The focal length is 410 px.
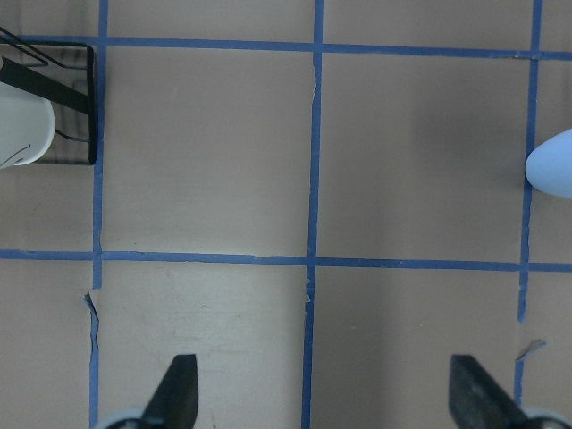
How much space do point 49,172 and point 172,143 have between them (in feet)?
0.47

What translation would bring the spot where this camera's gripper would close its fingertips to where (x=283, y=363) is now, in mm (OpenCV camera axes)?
(-18, 110, 312)

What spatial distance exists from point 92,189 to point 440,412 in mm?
470

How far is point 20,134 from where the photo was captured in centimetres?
35.3

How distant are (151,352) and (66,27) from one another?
0.38m

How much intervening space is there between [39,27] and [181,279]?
32.3 cm

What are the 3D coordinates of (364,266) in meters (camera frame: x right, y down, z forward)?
(0.086, 0.057, 0.470)

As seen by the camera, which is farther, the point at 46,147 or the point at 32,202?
the point at 32,202

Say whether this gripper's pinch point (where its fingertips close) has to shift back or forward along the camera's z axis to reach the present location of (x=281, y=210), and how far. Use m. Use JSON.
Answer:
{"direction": "forward", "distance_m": 0.308}

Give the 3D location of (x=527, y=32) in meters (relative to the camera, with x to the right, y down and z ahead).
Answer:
(0.268, -0.206, 0.462)

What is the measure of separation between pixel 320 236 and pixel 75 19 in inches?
14.39

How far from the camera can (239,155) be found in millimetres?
466

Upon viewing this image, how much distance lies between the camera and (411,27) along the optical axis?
46.2cm

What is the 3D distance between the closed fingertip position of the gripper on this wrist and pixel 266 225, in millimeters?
314

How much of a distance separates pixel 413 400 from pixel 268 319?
0.625ft

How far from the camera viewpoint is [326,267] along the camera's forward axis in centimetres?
47.0

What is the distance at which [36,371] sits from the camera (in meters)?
0.47

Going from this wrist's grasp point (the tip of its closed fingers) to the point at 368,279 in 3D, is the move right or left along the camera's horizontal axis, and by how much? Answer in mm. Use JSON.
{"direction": "right", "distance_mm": 79}

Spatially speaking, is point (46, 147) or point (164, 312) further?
point (164, 312)

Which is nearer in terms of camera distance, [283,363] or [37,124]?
[37,124]

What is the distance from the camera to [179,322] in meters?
0.47

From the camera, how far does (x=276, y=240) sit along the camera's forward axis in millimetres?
469

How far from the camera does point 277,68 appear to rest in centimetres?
46.3

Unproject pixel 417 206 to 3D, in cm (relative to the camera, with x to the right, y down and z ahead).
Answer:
(14.6, -1.1, 46.8)

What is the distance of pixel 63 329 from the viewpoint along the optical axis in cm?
47.0
